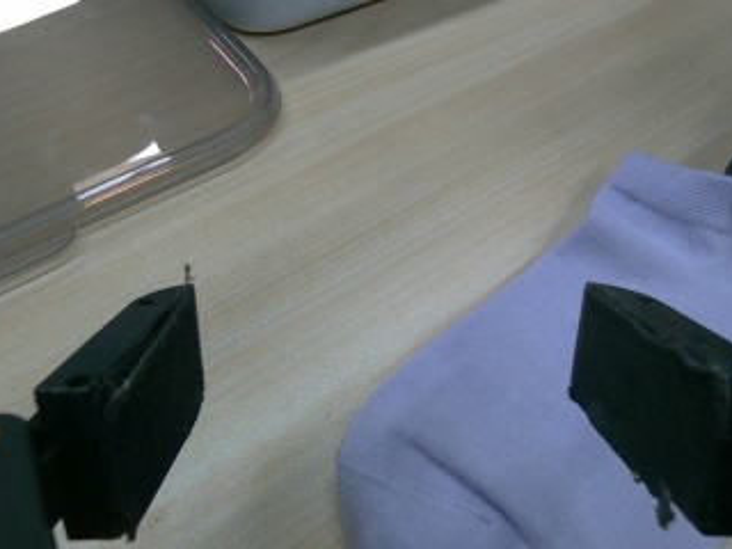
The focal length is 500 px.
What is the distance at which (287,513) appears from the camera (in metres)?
0.127

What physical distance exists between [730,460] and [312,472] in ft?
0.315

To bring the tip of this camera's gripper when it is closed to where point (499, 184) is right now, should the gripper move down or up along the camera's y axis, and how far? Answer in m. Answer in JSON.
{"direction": "up", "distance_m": 0.042}

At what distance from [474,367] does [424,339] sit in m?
0.018

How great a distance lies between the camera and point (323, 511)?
12.7 cm

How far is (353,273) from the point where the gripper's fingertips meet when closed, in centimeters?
5.4

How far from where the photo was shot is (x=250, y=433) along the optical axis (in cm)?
13.7

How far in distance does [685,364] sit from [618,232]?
11.9 centimetres

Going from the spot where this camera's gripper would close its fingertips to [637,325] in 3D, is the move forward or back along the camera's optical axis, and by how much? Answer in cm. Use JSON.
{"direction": "back", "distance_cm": 3.5}

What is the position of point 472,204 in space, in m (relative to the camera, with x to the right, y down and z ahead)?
(0.039, -0.026, 0.184)

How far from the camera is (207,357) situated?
0.148 meters

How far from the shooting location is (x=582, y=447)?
0.133 m

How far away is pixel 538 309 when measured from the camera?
15.7cm

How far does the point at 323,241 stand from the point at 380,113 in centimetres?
7.0

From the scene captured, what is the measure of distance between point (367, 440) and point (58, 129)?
0.174 m

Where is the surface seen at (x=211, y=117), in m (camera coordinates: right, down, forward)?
(-0.064, -0.064, 0.202)

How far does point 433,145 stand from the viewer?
0.655 feet

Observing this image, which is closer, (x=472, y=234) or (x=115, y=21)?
(x=472, y=234)

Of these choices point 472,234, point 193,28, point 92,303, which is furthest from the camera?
point 193,28

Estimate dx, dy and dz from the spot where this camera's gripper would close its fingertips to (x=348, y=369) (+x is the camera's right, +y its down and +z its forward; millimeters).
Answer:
(-11, 21, 34)

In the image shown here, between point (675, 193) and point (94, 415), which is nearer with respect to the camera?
point (94, 415)

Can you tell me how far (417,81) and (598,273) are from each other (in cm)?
11.4

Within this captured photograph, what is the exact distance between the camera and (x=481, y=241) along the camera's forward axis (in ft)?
0.575

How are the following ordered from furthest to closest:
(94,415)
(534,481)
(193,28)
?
(193,28), (534,481), (94,415)

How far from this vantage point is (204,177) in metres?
0.187

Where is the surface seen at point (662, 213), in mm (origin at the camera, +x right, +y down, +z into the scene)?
(105, -22, 179)

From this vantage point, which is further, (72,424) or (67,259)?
(67,259)
